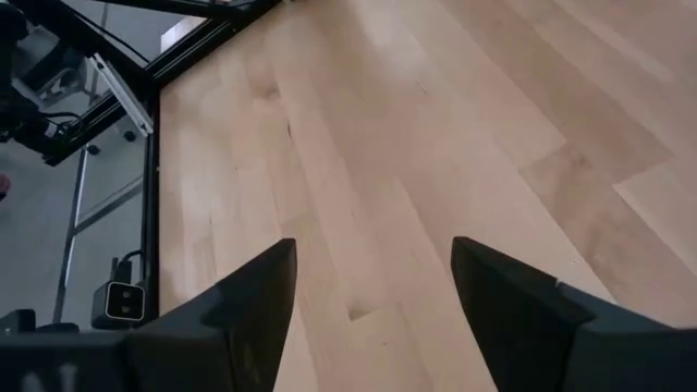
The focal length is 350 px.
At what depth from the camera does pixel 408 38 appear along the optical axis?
0.43m

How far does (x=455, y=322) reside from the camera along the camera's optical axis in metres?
0.27

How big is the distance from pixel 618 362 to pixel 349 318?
0.908ft

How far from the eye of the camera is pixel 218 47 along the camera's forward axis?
64.0 centimetres

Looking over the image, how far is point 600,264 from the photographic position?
0.25m

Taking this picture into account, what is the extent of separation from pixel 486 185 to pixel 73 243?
2.68m

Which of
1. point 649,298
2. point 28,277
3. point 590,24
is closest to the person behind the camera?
point 649,298

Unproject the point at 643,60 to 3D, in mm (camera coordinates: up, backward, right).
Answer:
(114, -295, 252)

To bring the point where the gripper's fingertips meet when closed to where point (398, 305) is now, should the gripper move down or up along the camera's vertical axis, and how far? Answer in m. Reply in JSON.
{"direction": "down", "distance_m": 0.075}

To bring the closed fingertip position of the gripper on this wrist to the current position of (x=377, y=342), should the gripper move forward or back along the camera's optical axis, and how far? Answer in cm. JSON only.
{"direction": "forward", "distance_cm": 18.3}

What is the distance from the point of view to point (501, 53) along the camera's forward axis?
36.2 centimetres

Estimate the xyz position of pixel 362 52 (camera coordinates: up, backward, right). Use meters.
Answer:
(0.185, -0.458, 0.022)

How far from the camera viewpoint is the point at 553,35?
0.34 meters

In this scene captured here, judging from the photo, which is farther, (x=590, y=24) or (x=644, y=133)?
(x=590, y=24)

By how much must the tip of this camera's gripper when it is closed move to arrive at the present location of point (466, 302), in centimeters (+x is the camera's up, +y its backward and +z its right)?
(-1.1, 1.2, 2.3)

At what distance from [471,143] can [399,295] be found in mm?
157

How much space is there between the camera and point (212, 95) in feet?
1.89

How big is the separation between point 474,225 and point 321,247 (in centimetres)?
14.8

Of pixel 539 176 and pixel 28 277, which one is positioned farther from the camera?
pixel 28 277

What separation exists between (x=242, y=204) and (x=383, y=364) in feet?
0.83

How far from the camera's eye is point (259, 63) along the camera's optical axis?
0.56 metres

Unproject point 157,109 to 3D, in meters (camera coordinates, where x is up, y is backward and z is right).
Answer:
(0.158, -0.645, -0.346)

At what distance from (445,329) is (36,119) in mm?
809

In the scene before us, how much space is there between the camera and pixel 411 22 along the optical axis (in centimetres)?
44.1

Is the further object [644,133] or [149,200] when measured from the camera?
[149,200]

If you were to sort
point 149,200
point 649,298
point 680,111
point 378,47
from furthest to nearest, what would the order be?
point 149,200
point 378,47
point 680,111
point 649,298

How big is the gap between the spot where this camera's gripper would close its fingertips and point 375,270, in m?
0.22
